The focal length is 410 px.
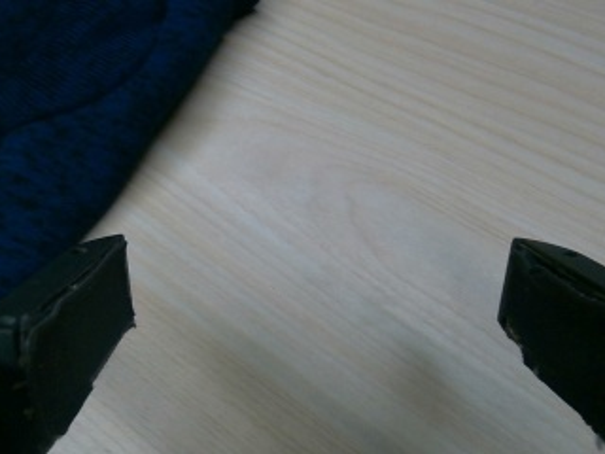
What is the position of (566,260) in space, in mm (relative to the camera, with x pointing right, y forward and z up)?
(48, 78, -6)

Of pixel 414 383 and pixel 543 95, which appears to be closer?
pixel 414 383

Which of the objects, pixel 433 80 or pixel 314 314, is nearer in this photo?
pixel 314 314

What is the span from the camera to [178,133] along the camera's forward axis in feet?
0.517

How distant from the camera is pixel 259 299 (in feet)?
0.426

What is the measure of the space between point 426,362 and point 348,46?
132 mm

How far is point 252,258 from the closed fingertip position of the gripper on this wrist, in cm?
3.0

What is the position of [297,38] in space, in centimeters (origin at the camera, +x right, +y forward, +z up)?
(-0.2, 18.1, 8.3)

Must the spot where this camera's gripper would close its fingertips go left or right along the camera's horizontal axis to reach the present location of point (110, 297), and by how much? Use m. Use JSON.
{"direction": "left", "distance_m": 0.040}

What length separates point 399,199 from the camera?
0.479 ft

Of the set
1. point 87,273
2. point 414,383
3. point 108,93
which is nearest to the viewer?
point 87,273

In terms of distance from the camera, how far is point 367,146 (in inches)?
6.12

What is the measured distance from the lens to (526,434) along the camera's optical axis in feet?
0.378

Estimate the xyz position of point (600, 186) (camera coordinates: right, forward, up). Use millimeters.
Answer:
(104, 149, 14)

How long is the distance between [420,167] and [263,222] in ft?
0.199

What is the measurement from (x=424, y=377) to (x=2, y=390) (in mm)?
103

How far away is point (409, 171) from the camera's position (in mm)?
151

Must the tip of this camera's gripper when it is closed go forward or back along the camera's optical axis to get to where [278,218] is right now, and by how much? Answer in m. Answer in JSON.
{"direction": "forward", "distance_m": 0.030}

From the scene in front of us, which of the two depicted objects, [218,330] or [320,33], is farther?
[320,33]

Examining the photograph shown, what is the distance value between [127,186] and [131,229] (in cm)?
1.8

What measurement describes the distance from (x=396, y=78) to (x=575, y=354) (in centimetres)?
12.9

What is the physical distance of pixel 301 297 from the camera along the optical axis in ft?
0.428

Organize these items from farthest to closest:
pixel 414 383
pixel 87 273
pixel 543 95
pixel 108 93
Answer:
1. pixel 543 95
2. pixel 108 93
3. pixel 414 383
4. pixel 87 273

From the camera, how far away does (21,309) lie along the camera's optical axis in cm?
5.9

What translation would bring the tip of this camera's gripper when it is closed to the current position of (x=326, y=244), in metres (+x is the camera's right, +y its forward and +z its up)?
(0.005, 0.026, 0.000)

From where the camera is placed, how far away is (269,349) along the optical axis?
0.123 metres

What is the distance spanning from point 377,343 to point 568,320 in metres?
0.060
